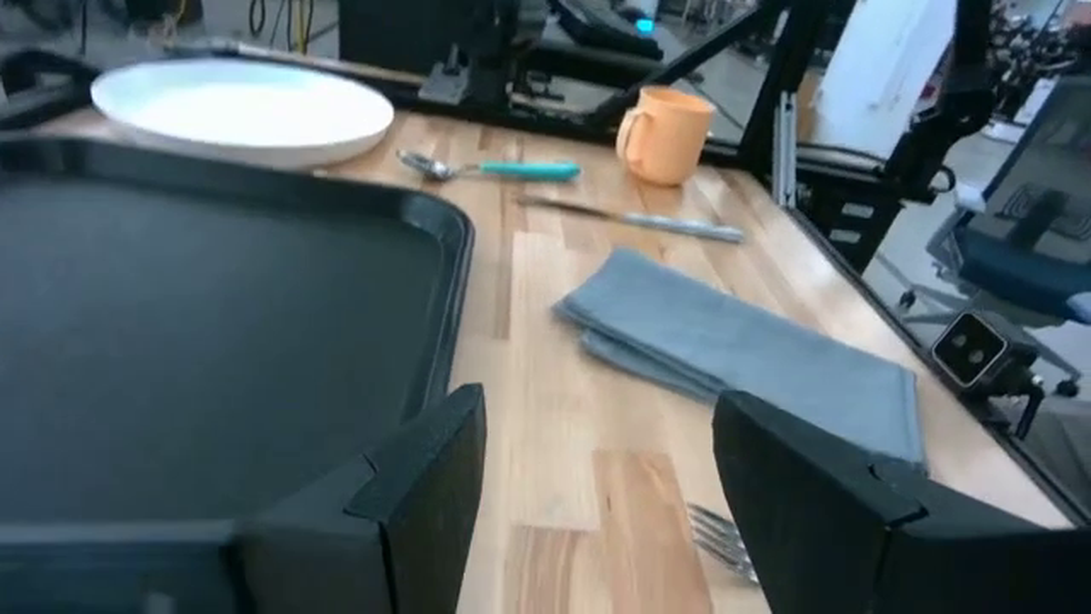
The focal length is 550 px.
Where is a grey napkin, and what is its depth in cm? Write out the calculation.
Location: (669, 330)
Endpoints: (577, 288), (919, 435)
Size in the image = √((919 - 577)² + (435 - 288)²) = 372 px
True size ≈ 19.5 cm
Depth = focal length × true size / size in the image = 550 × 19.5 / 372 = 28.8 cm
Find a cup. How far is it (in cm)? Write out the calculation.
Location: (669, 120)
Endpoints: (623, 122), (701, 148)
Size in the image = √((701 - 623)² + (148 - 122)²) = 82 px
True size ≈ 6.9 cm
Depth = focal length × true size / size in the image = 550 × 6.9 / 82 = 46.3 cm
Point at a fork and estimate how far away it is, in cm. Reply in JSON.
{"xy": [718, 538], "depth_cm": 22.1}
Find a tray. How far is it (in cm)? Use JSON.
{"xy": [232, 301], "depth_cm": 27.4}
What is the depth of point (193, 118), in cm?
41.1
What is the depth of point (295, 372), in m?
0.247
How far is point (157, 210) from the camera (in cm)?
31.9
